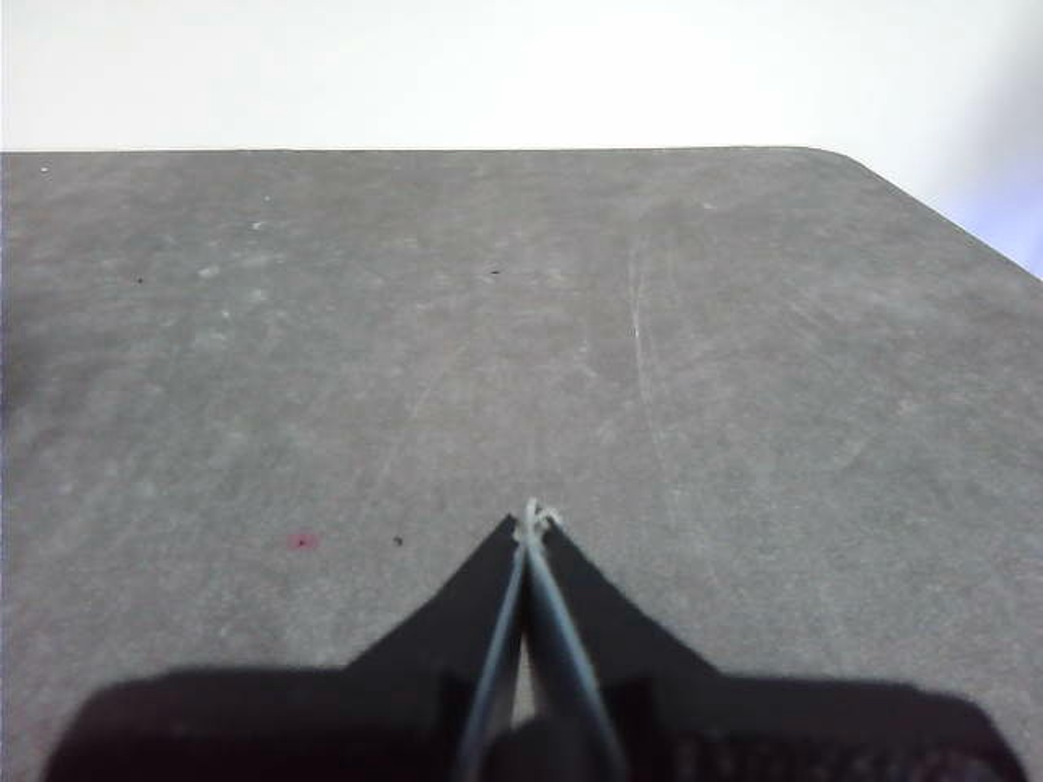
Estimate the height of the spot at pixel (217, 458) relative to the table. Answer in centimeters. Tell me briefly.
It's 0.0 cm up.

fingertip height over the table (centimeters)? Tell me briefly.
I'd estimate 11.9 cm.

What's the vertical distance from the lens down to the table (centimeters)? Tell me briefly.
The camera is at 21.5 cm.

